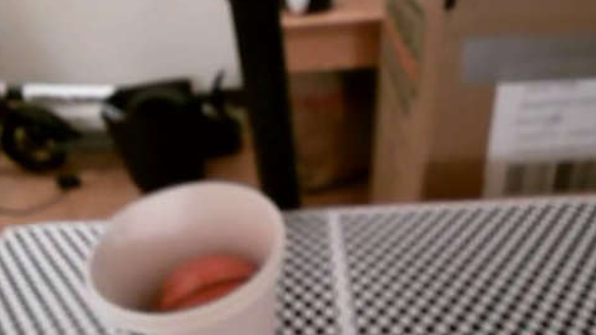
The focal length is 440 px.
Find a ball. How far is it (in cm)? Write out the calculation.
Position in the image: (201, 282)
Opposite edges: (155, 303), (246, 258)
Apparent span = √((246 - 155)² + (303 - 258)²) = 102 px
Real span ≈ 5.4 cm
Distance from the camera = focal length · real span / apparent span = 440 · 5.4 / 102 = 23.3 cm
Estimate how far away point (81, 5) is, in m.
1.185
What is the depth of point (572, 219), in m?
0.313
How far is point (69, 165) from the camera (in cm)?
139.5
